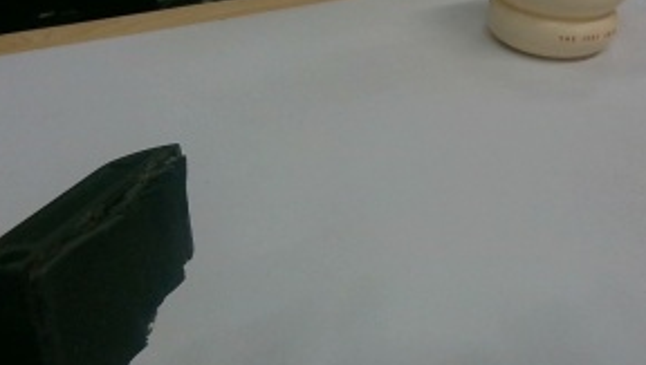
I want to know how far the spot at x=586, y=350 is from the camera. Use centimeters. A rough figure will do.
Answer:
approx. 18 centimeters
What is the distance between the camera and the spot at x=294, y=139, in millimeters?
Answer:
approx. 289 millimeters
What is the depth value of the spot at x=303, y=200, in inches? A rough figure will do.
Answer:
approx. 10 inches
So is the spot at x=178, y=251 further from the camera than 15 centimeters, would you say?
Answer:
no
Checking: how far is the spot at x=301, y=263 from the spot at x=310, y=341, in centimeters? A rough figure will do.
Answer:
approx. 4 centimeters
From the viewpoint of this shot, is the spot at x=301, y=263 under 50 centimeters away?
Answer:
yes
